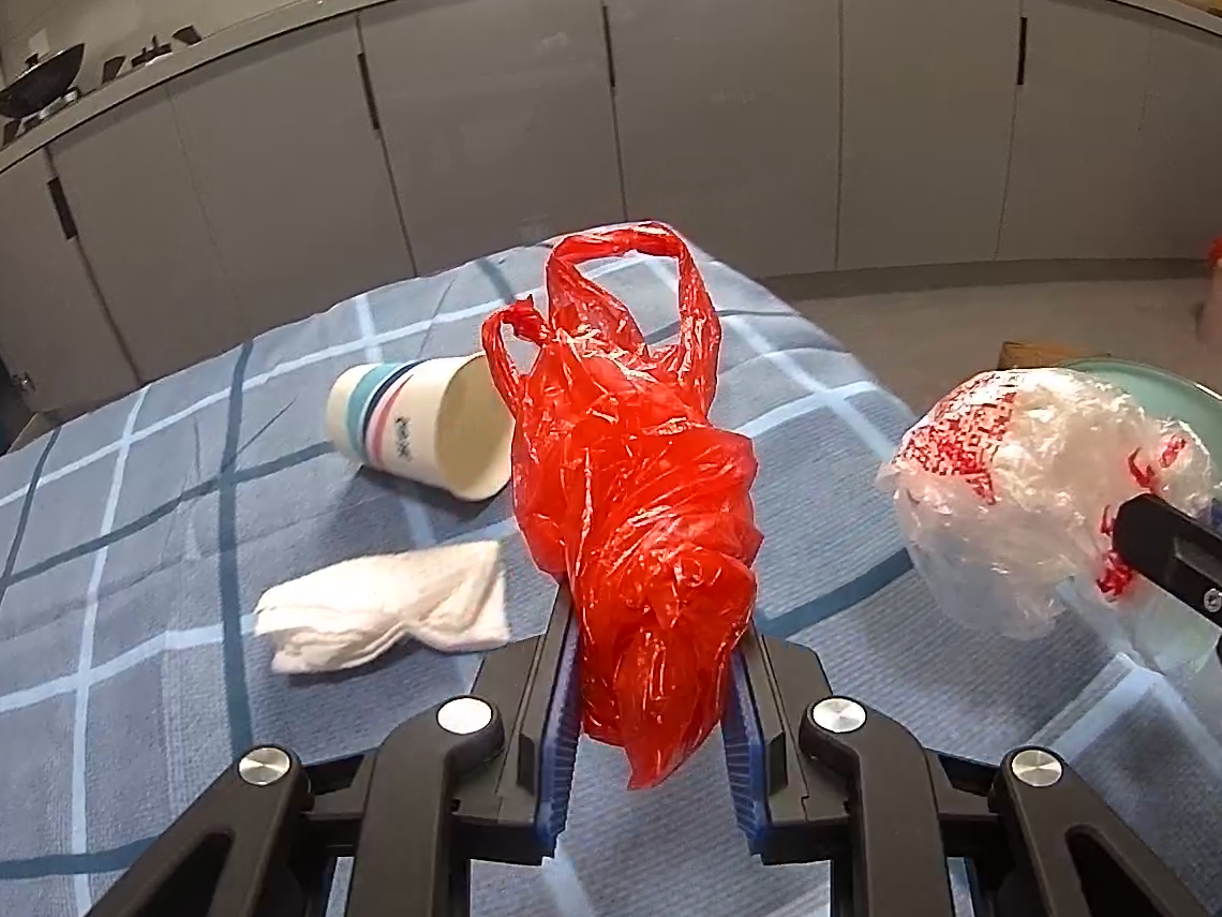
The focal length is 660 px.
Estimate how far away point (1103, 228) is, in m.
1.291
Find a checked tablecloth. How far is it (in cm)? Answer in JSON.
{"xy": [109, 691], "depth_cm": 22.2}
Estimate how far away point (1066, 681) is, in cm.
19.3
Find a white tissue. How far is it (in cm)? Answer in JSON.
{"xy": [388, 610], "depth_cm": 23.8}
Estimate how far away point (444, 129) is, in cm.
106.7
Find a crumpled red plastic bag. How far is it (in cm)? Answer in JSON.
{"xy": [635, 508], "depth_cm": 11.2}
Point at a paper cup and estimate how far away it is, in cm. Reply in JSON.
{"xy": [420, 428], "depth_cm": 27.5}
